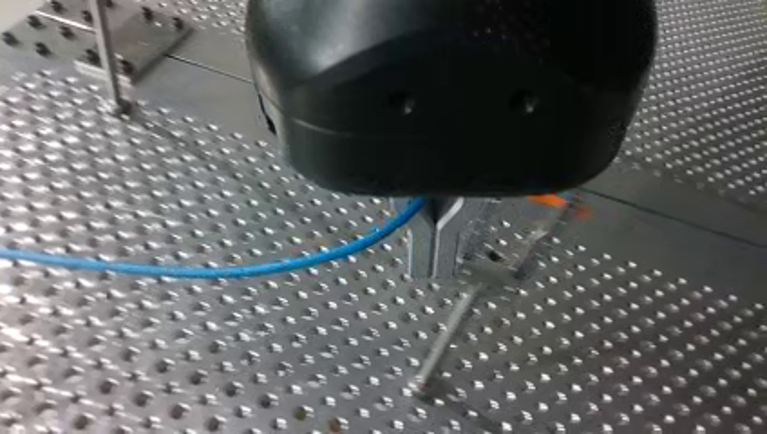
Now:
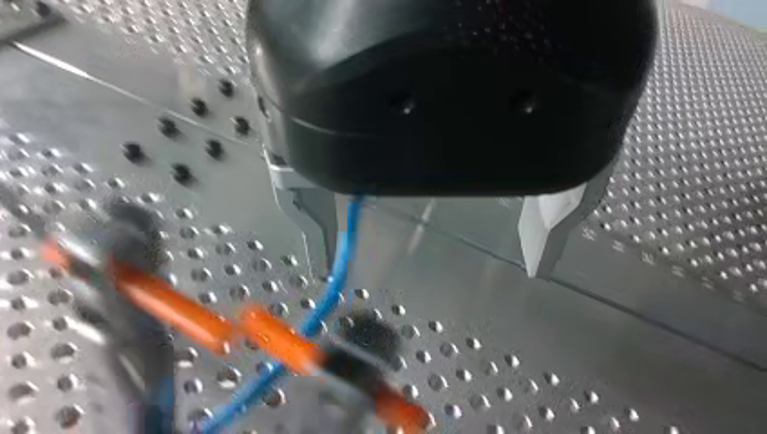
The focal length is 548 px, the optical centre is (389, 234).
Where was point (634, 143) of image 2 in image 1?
hidden
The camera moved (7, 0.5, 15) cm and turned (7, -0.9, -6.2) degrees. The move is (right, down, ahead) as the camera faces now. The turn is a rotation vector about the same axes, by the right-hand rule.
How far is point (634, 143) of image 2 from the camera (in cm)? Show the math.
Same point in image 1: hidden, so can't triangulate
Depth by eye: about 45.8 cm
